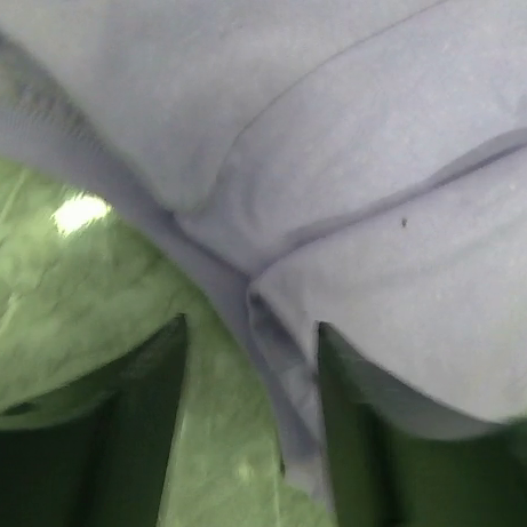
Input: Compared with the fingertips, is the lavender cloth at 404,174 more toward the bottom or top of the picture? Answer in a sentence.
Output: The lavender cloth at 404,174 is closer to the top edge than the fingertips.
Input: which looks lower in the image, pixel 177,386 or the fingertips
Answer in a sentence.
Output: In the image, pixel 177,386 appears lower than the fingertips.
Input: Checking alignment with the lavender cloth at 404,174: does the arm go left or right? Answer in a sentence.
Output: Relative to my fingers, the lavender cloth at 404,174 is on my right.
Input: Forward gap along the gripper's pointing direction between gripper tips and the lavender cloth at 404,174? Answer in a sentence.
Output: Projected onto the approach axis, the distance from the fingertips to the lavender cloth at 404,174 comes to 6.7 centimeters.
